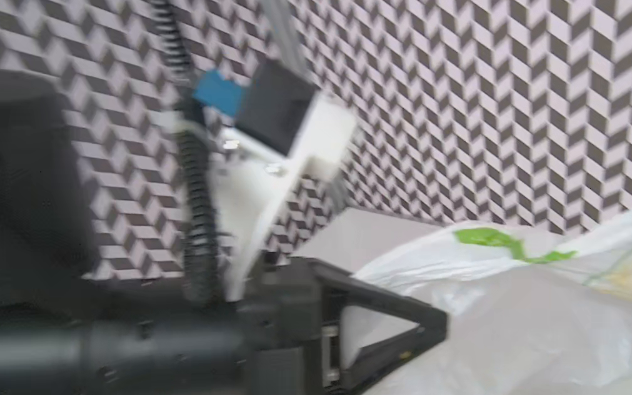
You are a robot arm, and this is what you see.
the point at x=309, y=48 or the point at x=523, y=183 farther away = point at x=309, y=48
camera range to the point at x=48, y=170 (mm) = 156
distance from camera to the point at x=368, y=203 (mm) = 837
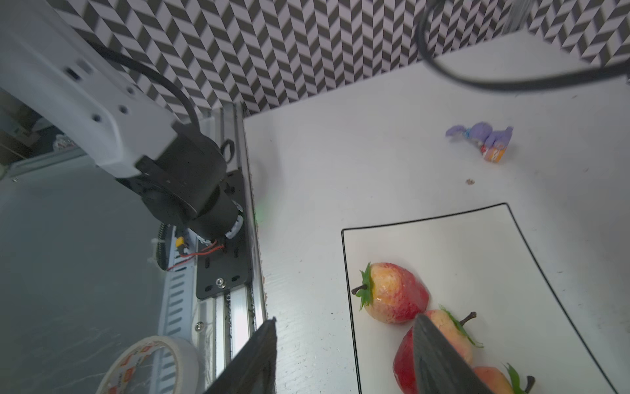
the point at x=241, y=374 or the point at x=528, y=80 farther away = point at x=528, y=80
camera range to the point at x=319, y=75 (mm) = 502
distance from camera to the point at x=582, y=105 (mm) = 379
